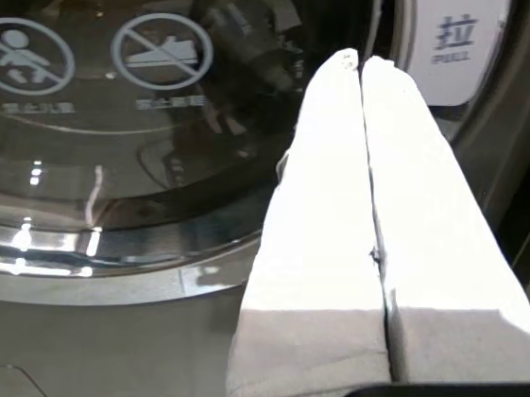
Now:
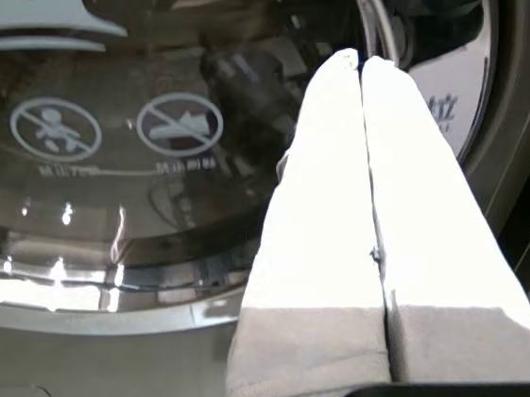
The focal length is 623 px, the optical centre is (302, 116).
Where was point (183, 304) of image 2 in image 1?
[171, 270]
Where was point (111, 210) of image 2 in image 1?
[86, 168]
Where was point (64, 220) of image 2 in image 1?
[33, 179]
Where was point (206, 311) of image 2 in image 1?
[197, 279]
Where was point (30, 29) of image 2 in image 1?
out of view
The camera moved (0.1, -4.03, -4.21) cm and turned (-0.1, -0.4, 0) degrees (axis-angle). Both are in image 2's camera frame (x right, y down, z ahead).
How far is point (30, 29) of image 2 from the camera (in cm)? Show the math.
Match in image 1: out of view, so can't triangulate
Depth ≈ 32.8 cm
